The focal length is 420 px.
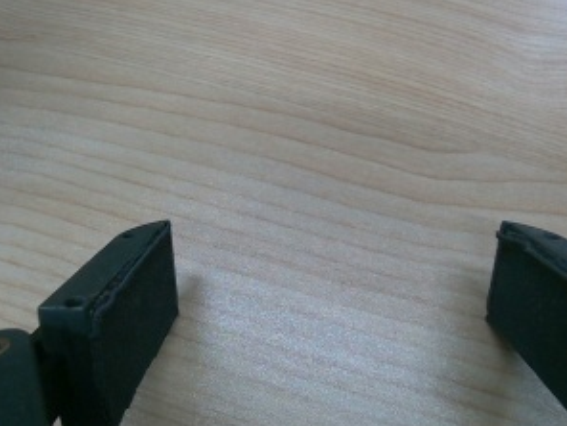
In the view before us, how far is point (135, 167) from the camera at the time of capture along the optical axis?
125mm

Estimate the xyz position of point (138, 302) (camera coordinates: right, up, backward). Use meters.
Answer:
(-0.025, -0.015, -0.072)

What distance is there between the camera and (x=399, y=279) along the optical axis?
0.346 feet

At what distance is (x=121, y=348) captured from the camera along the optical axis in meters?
0.07

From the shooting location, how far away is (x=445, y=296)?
0.10m

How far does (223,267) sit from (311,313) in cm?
2.6

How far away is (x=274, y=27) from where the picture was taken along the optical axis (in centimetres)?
15.3

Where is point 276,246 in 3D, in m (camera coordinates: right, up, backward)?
(-0.002, -0.009, -0.111)

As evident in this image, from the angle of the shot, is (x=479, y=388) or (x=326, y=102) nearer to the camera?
(x=479, y=388)

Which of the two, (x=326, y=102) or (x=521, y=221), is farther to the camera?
(x=326, y=102)

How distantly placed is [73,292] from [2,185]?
3.16 inches

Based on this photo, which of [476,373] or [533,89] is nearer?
[476,373]

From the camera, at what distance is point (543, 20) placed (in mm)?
151

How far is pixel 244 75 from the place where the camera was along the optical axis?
14.2cm

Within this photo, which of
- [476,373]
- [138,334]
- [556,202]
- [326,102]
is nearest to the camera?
[138,334]

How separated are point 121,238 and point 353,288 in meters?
0.06

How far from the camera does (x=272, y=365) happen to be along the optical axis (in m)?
0.10

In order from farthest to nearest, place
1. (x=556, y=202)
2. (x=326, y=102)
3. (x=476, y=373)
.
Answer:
(x=326, y=102) → (x=556, y=202) → (x=476, y=373)

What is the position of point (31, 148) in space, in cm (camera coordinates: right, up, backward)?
(-7.7, 2.0, -12.9)

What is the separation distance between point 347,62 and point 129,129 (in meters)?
0.08

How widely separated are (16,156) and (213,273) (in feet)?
0.24

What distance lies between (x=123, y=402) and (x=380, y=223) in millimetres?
75

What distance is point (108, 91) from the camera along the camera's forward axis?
0.460 ft
